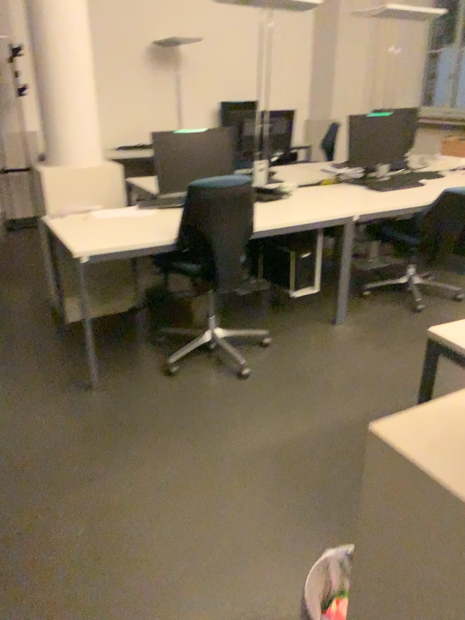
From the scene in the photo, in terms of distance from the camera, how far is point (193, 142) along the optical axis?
3.18 metres

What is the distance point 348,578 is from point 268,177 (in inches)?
117

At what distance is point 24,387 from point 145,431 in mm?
767

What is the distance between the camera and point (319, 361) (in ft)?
9.45

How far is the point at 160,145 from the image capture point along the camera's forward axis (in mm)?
3119

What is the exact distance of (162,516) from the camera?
184cm

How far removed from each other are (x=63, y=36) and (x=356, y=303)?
248 cm

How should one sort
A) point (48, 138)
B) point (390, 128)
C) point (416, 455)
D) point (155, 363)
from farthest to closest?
point (390, 128) > point (48, 138) > point (155, 363) > point (416, 455)

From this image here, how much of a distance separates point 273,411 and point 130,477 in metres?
0.74

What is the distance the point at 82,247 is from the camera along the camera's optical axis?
2.48 m

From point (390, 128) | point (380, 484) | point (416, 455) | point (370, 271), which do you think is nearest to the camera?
point (416, 455)

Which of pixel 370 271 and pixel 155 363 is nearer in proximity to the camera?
pixel 155 363

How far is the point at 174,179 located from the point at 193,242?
0.72 m

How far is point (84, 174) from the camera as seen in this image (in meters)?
3.13

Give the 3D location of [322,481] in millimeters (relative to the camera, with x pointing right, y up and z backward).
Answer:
(350, -691, -1995)

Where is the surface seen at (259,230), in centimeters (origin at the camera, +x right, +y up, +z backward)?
(15, 40, -284)

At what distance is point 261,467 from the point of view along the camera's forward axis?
81.6 inches

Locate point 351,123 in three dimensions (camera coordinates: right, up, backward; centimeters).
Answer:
(87, 131, -377)

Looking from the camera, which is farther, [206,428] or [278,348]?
[278,348]

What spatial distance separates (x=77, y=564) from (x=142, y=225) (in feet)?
5.70

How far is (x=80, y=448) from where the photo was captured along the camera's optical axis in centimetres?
220

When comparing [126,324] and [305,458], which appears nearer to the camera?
[305,458]

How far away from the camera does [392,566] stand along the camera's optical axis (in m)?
0.73
